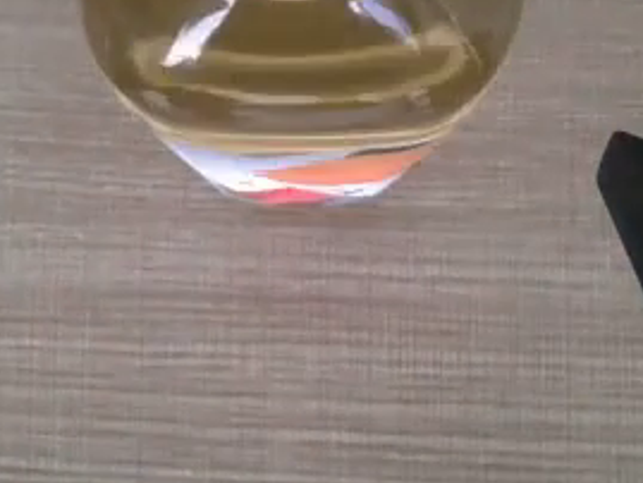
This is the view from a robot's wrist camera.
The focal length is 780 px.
Not the pixel distance, the real one: how far is pixel column 479, row 264 from pixel column 328, row 405 in cm? -> 6.3
Depth reading at pixel column 479, row 264 in cm? -> 24.7
Check if pixel column 328, row 405 is closer to camera than pixel column 125, row 58. -> No.
Tell me how far into the scene pixel column 376, row 65 sits, measured from the camera. (in cm) -> 9.7
Estimate the camera's range to pixel column 87, row 120. (in cm) -> 24.2
Please tell me the depth of pixel column 144, row 206 as seen from the camera. (in cm) -> 24.2
